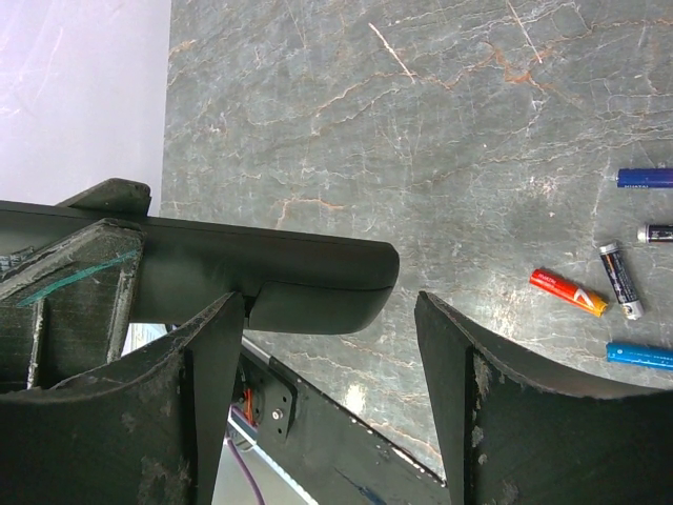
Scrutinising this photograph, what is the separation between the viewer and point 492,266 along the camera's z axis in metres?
0.28

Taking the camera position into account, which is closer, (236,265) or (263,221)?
(236,265)

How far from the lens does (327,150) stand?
0.37m

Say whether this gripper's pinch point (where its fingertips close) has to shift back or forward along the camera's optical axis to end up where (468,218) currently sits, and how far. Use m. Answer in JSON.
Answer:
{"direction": "forward", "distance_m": 0.138}

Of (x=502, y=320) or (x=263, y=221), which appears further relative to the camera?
(x=263, y=221)

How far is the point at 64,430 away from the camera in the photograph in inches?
1.97

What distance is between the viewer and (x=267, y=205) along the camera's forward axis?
1.427ft

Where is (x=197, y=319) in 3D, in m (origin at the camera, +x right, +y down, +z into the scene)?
(-0.039, 0.019, 0.117)

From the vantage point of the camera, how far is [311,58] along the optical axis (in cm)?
37.4

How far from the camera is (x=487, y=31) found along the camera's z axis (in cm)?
26.7

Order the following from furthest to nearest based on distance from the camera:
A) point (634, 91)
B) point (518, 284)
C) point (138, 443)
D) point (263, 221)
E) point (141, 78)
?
point (141, 78) > point (263, 221) > point (518, 284) > point (634, 91) > point (138, 443)

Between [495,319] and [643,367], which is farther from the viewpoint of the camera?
[495,319]

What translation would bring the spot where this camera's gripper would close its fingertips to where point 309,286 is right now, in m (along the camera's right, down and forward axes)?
(-0.007, -0.006, 0.003)

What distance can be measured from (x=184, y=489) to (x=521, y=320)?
0.24 metres

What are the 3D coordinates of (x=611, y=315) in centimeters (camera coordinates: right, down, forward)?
(16.0, 3.6, 23.4)

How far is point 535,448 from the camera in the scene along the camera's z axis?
64mm

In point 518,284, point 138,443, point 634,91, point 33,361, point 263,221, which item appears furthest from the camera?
point 263,221

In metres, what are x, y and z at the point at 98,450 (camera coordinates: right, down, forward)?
(-0.033, 0.028, 0.057)

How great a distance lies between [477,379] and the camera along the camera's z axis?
8.9cm

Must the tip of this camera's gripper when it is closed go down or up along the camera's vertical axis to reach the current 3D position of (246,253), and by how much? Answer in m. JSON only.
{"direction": "up", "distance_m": 0.018}

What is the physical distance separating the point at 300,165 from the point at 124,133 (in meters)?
0.35

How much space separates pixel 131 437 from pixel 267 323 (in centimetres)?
9.2

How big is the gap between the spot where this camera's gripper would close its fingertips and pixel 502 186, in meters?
0.18

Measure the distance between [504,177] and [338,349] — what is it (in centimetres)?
21.2

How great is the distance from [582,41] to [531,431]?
249mm

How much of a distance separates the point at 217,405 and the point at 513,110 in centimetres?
24.7

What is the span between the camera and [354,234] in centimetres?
35.9
